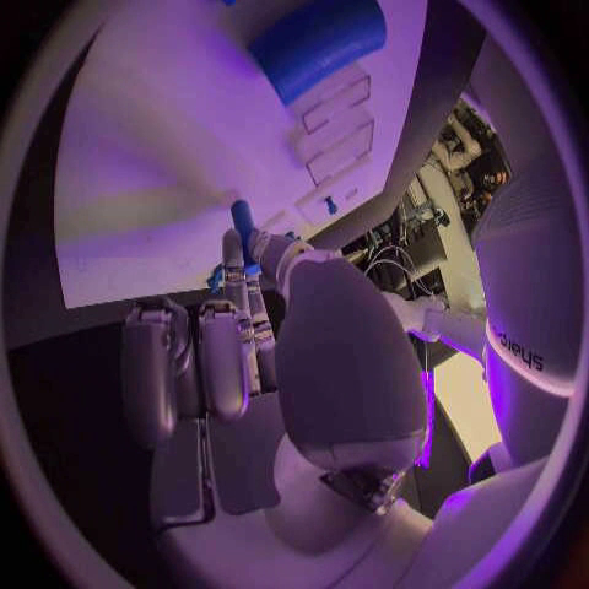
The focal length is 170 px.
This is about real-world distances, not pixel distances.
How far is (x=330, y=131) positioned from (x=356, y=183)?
14.4 cm

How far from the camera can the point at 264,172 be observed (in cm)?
13.4

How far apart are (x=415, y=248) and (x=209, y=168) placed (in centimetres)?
167.5

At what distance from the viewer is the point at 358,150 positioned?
5.12 inches

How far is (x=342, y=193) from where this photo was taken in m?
0.231

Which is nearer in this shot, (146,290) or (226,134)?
(226,134)

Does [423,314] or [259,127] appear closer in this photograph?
[259,127]

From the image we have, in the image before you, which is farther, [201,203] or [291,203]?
[291,203]

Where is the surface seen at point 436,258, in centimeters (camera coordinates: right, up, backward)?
(131.2, 25.5, -114.3)

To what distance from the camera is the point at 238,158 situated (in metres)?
0.107

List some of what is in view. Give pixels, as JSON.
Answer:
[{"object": "board", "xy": [147, 161]}, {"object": "peg", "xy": [242, 227]}]

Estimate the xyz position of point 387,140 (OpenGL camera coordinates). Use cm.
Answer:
(12.1, 15.5, -15.3)

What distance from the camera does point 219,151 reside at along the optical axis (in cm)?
9.3

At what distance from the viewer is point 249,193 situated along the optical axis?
149 millimetres

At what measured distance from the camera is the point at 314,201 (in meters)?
0.222

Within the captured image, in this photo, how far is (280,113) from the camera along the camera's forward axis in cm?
8.8

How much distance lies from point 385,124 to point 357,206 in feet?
0.657

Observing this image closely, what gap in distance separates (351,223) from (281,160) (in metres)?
0.352
